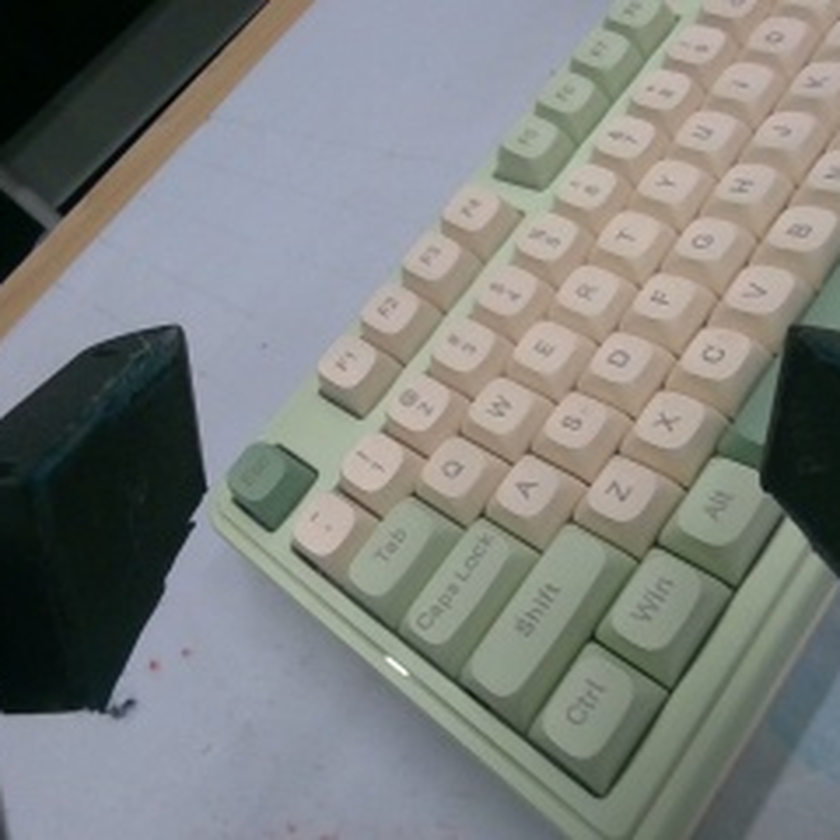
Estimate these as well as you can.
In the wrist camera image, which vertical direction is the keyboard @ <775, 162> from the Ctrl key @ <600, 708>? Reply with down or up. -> Up.
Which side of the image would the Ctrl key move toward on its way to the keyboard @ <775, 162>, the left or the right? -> Right.
